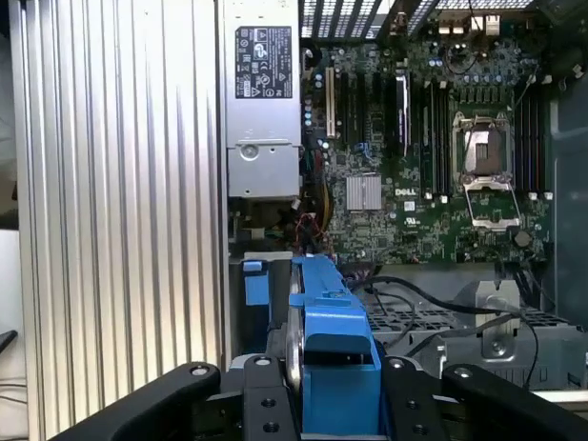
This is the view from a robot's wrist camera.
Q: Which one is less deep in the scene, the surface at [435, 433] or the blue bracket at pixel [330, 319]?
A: surface at [435, 433]
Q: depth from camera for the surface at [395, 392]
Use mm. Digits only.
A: 91
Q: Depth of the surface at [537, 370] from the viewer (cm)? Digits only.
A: 41.3
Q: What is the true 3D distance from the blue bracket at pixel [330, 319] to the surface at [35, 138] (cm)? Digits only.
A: 57.7
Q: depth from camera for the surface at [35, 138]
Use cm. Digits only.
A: 52.0
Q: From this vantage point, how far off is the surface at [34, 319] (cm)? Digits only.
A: 52.1
